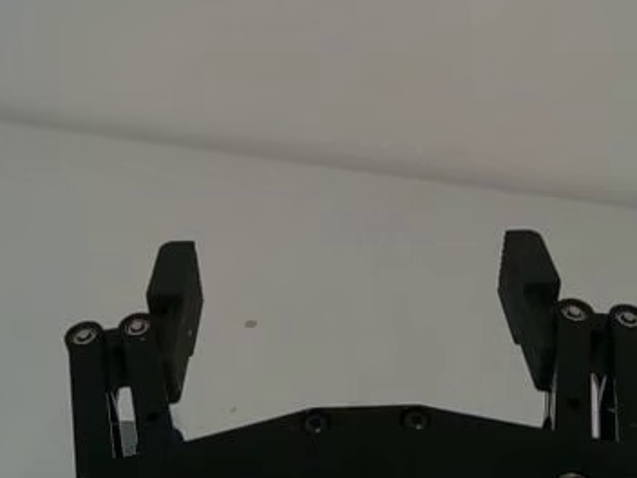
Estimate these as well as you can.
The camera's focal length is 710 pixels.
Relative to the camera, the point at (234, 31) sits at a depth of 45.1 cm.
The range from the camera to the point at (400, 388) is 33.1 cm.
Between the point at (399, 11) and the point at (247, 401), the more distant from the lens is the point at (399, 11).
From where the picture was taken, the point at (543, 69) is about 42.6 cm away.
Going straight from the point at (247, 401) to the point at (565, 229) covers 22.8 cm.
